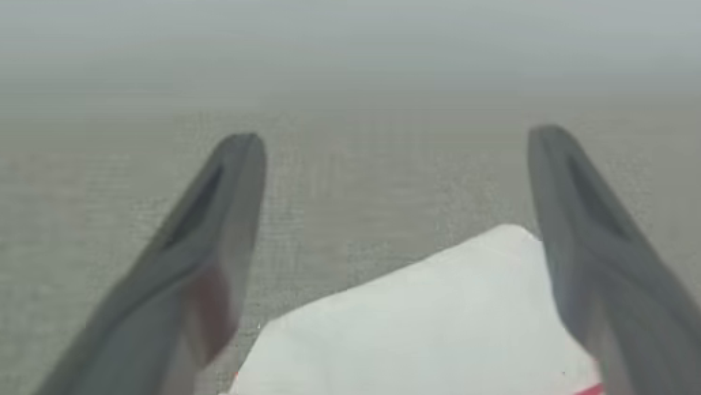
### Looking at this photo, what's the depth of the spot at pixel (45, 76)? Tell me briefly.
From the lens, the spot at pixel (45, 76) is about 538 mm away.

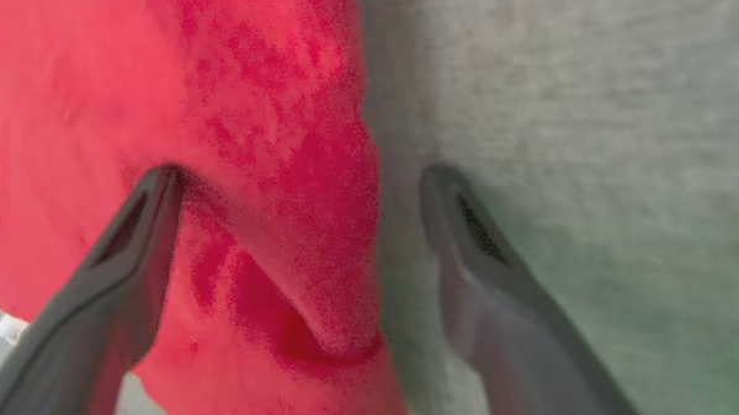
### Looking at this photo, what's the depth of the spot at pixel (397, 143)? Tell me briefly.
From the lens, the spot at pixel (397, 143) is about 110 mm away.

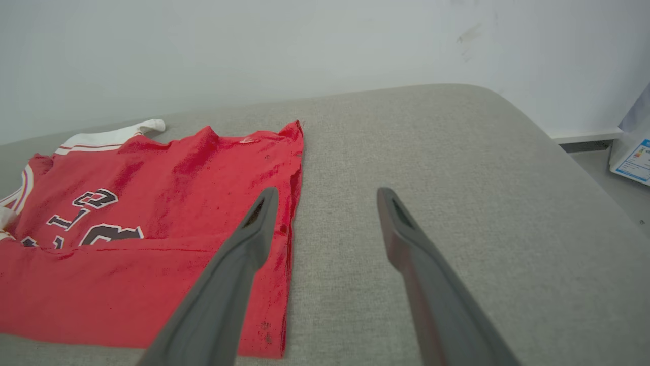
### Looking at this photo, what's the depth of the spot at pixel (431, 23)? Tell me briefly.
From the lens, the spot at pixel (431, 23) is about 496 mm away.

